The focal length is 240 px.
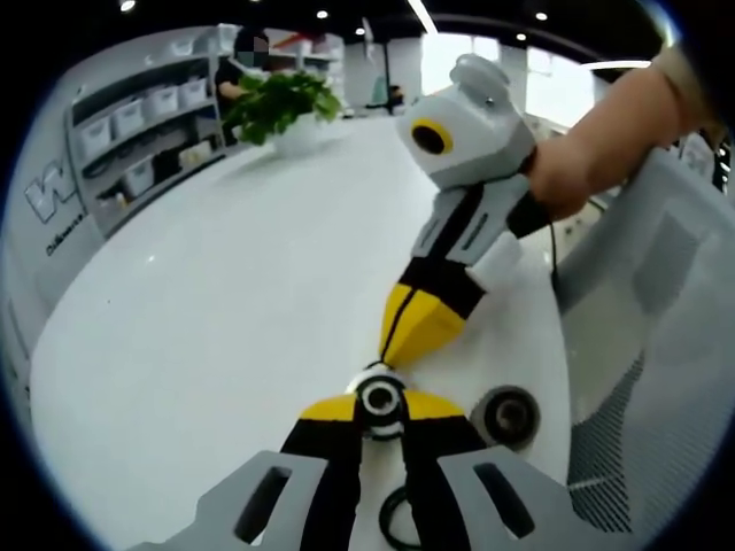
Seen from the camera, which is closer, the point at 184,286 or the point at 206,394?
the point at 206,394

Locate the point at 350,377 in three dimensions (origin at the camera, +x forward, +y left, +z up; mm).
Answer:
(150, 17, -62)

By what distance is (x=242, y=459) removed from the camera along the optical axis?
0.344 feet

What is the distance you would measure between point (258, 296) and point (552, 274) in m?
0.29

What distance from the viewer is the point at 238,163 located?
723mm

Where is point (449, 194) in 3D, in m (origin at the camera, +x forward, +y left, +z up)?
(0.167, -0.054, 0.064)

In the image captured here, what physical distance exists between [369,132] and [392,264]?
85.0 cm

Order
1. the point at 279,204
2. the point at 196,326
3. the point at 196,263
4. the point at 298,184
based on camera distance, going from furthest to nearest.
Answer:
the point at 298,184 → the point at 279,204 → the point at 196,263 → the point at 196,326

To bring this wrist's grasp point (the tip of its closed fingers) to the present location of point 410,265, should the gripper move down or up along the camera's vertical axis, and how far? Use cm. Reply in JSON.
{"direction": "up", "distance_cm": 6.9}

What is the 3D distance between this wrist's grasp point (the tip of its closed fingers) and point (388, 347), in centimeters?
3.4

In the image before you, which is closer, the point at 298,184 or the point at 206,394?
the point at 206,394

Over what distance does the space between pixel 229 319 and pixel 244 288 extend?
0.04 m

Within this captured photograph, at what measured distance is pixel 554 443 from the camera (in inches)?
3.84

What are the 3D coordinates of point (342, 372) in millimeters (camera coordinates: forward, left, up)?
(153, 22, -60)

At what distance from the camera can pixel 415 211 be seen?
30.7 centimetres

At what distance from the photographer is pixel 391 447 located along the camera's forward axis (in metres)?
0.12

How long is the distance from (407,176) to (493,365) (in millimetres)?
364

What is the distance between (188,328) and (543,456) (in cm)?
30.3

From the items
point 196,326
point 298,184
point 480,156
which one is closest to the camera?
point 480,156

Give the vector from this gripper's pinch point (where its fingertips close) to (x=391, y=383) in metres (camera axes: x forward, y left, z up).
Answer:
(0.007, -0.004, 0.004)

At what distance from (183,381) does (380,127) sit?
1134 millimetres

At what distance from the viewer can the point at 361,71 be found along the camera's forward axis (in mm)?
3327

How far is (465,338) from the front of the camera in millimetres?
166

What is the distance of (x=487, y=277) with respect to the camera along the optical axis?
11.4 cm

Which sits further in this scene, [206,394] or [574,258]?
[574,258]

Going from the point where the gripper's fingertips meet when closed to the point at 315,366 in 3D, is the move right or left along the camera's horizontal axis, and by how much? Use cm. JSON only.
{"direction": "left", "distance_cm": 4.6}

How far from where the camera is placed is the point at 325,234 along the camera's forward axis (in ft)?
0.92
